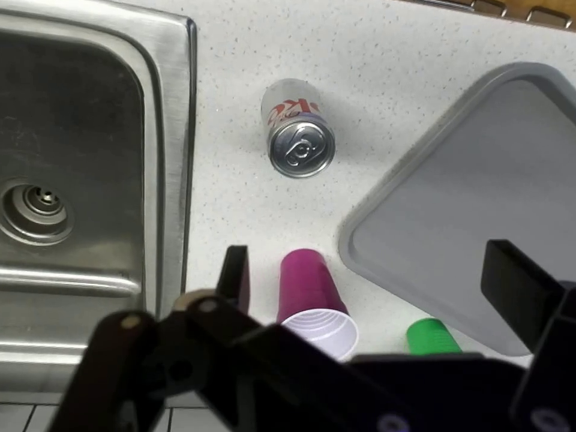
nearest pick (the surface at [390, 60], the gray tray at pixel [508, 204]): The surface at [390, 60].
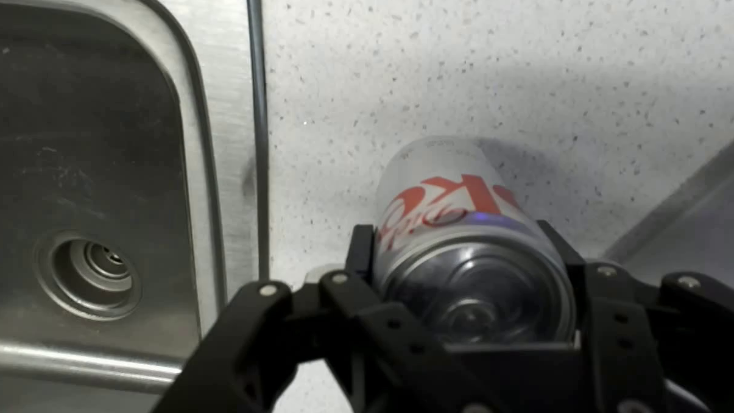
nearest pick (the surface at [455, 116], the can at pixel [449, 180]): The can at pixel [449, 180].
